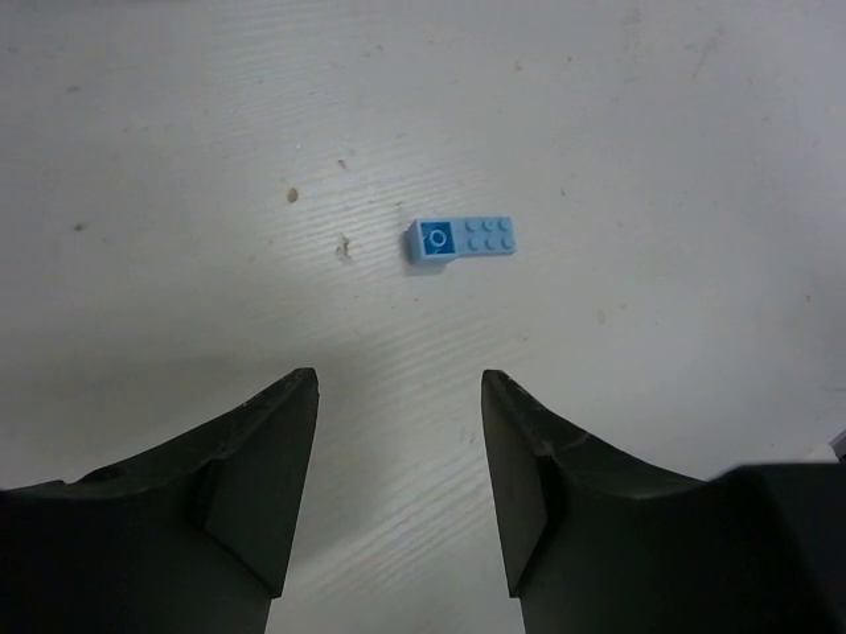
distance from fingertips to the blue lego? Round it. About 3 inches.
